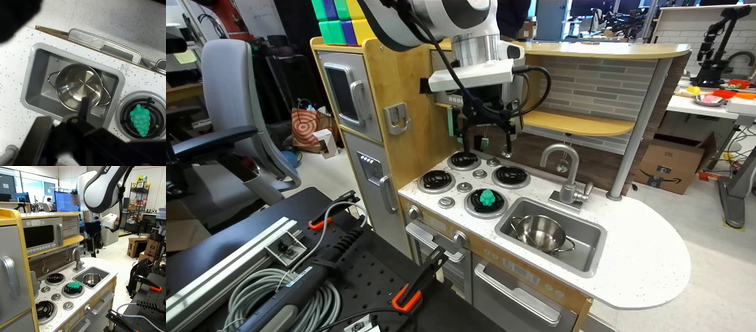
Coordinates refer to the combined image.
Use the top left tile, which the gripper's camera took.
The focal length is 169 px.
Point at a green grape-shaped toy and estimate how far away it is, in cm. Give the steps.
Location: (141, 120)
Edges: (134, 108), (149, 129)
Apparent size = sqrt((149 - 134)**2 + (129 - 108)**2) = 26 px
Actual size ~ 6.1 cm
Depth = focal length * actual size / apparent size = 169 * 6.1 / 26 = 39.6 cm
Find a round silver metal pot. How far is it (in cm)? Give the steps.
Location: (76, 85)
Edges: (56, 79), (101, 95)
Apparent size = sqrt((101 - 56)**2 + (95 - 79)**2) = 48 px
Actual size ~ 13.1 cm
Depth = focal length * actual size / apparent size = 169 * 13.1 / 48 = 46.1 cm
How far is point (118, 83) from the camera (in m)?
0.433
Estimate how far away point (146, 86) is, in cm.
43.2
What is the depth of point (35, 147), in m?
0.082
